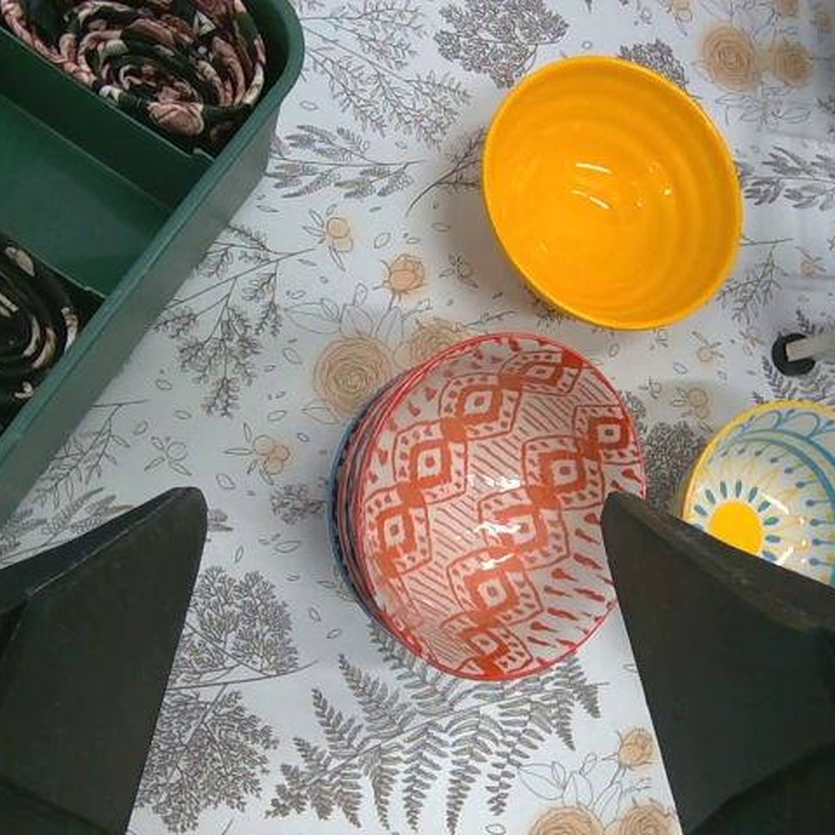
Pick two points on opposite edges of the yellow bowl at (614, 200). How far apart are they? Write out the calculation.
Actual size ≈ 12.5 cm
Opposite edges: (550, 67), (676, 319)
Apparent size = √((676 - 550)² + (319 - 67)²) = 282 px
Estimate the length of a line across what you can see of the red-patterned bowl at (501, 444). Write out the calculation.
Actual size ≈ 11.5 cm
Opposite edges: (447, 670), (538, 336)
Apparent size = √((538 - 447)² + (670 - 336)²) = 346 px
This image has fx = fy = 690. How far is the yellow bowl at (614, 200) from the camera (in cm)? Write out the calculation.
Distance from the camera = focal length × actual size / apparent size = 690 × 12.5 / 282 = 30.6 cm
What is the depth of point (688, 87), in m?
0.374
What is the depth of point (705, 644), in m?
0.100
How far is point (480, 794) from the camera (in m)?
0.305
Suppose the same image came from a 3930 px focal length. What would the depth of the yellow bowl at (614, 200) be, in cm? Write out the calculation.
Distance from the camera = focal length × actual size / apparent size = 3930 × 12.5 / 282 = 174.2 cm
